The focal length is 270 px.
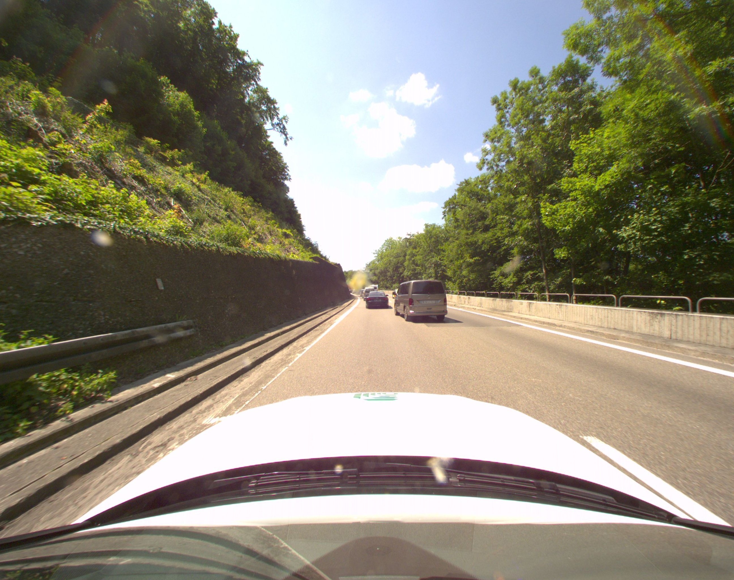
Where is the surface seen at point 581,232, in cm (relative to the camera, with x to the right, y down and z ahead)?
(1084, -283, 1420)

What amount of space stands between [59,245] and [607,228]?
1735 cm

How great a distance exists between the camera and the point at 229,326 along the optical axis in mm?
7109

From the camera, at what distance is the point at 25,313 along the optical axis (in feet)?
12.0

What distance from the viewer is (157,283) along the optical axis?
17.0 ft

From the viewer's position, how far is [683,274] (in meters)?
10.3

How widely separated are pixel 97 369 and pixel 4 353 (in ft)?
3.48

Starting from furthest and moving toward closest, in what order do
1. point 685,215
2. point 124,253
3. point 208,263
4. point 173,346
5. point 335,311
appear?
point 335,311, point 685,215, point 208,263, point 173,346, point 124,253

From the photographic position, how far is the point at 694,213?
10.2 meters

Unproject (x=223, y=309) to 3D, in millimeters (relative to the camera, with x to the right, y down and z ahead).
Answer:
(-3864, 553, 7143)

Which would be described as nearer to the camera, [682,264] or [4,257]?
[4,257]

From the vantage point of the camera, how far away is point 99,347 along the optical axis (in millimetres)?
3710

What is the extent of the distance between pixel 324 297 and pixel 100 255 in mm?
17243

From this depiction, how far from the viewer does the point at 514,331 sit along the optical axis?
374 inches

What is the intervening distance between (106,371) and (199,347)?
7.03 feet

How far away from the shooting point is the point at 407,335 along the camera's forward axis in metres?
9.05

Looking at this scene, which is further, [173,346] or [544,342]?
[544,342]

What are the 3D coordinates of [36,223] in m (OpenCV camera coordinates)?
(-4.90, -0.94, 4.02)

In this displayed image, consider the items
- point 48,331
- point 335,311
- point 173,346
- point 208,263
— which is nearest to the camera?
point 48,331

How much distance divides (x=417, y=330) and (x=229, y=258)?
664 cm

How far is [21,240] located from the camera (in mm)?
3890

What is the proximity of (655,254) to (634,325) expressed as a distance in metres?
6.74

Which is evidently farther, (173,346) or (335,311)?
(335,311)
